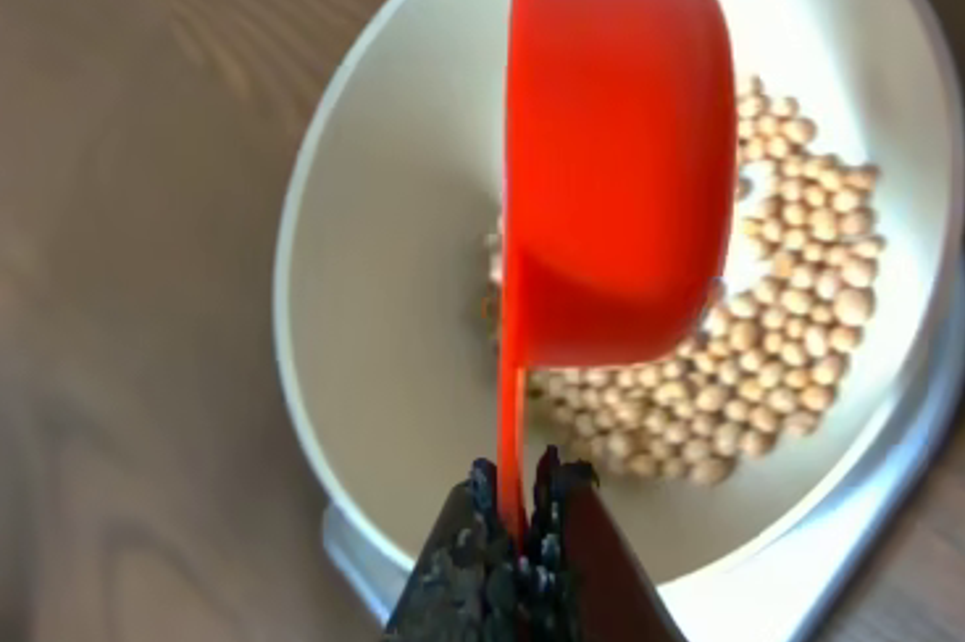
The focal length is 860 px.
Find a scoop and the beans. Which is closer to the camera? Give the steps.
Scoop: at (616, 148), depth ~ 9.4 cm
Beans: at (784, 309), depth ~ 21.0 cm
Comparison: 9.4 < 21.0
Answer: scoop
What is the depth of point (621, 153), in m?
0.094
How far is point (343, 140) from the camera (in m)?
0.241
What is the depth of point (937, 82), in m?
0.142
